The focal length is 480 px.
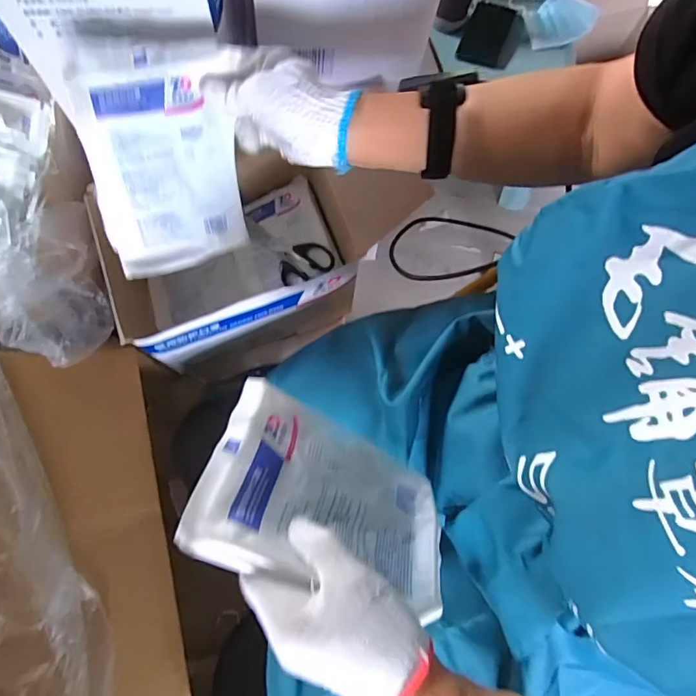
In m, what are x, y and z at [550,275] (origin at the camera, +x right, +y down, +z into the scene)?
(0.105, -0.038, 0.259)

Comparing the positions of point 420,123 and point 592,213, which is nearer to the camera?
point 592,213

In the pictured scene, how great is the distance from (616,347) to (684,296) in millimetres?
37

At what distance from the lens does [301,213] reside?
65.7cm

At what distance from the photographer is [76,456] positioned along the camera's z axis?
49.5cm

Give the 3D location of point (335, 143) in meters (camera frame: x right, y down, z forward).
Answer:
(-0.011, -0.174, 0.404)

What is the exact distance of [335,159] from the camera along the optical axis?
16.29 inches

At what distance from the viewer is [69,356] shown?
0.49 m

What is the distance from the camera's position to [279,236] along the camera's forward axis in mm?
647

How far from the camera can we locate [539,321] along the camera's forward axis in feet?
0.90

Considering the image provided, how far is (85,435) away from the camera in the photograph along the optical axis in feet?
1.67

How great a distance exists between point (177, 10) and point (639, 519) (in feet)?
1.66

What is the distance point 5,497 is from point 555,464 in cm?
46.3

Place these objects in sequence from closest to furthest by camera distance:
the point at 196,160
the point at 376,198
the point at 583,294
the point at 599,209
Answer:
the point at 599,209 < the point at 583,294 < the point at 196,160 < the point at 376,198

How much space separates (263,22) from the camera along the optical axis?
19.05 inches

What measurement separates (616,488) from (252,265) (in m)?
0.53

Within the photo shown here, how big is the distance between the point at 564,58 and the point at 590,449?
95.0 cm

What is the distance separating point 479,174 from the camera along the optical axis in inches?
16.07

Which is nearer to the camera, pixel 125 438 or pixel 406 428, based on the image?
pixel 406 428

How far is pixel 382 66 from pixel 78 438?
0.55m

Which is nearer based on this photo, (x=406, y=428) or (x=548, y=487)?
(x=548, y=487)

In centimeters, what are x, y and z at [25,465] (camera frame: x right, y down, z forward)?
(-31.2, 11.4, 44.2)

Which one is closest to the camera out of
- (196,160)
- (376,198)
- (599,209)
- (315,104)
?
(599,209)
